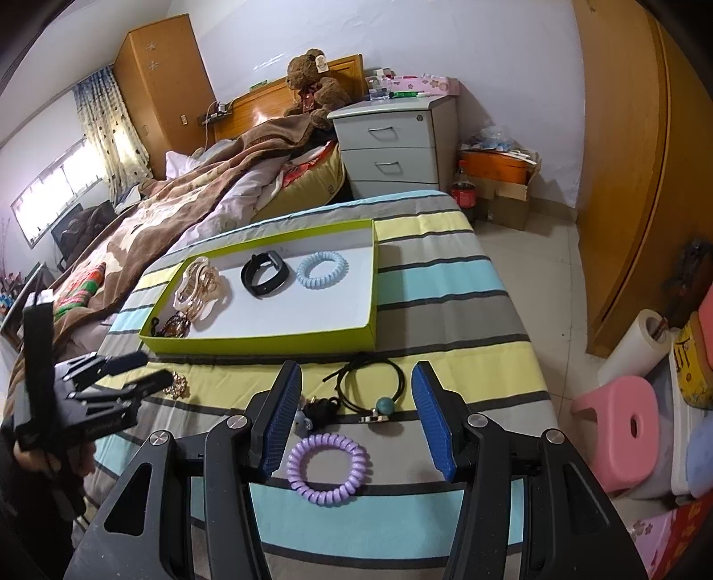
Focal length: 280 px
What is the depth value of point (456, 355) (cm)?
19.4 cm
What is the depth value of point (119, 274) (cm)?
63.2 cm
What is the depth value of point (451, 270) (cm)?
25.7 cm
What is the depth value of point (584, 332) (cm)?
65.1 cm
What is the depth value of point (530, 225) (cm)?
105.4 cm
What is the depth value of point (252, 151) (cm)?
93.4 cm
